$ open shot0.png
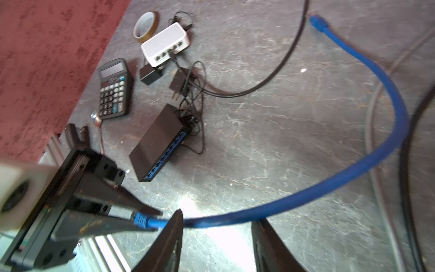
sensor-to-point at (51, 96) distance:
55 centimetres
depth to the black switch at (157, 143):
29 centimetres
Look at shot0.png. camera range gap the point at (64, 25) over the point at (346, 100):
30 centimetres
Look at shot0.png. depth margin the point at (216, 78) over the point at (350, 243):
14 centimetres
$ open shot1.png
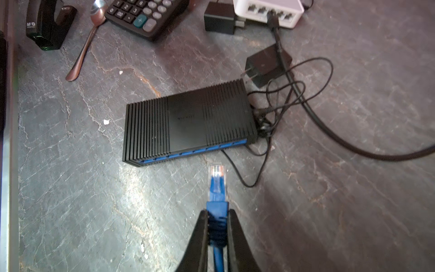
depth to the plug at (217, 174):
10 centimetres
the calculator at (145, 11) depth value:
26 centimetres
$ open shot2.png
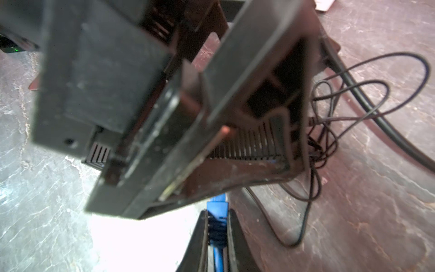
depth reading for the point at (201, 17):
7 centimetres
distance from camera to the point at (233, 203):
12 centimetres
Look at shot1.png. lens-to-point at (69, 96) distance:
23 centimetres
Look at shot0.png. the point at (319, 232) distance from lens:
19 centimetres
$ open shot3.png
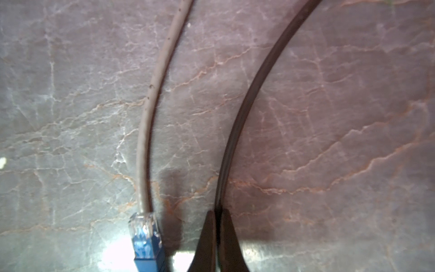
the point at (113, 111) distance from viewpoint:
10 centimetres
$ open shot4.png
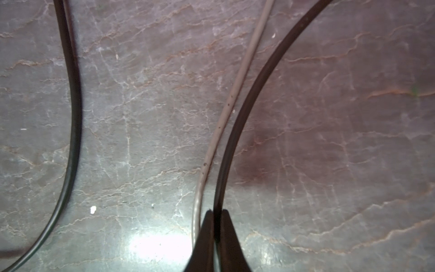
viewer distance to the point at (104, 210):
14 centimetres
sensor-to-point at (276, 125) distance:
12 centimetres
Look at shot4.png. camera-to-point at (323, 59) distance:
12 centimetres
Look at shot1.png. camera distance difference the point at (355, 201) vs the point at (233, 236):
9 centimetres
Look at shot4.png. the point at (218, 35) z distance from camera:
12 centimetres
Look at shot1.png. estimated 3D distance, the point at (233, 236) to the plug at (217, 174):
3 centimetres
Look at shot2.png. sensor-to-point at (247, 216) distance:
11 centimetres
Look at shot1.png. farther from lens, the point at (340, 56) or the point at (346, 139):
The point at (340, 56)
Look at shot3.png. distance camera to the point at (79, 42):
10 centimetres
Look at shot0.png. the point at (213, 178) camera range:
26 centimetres
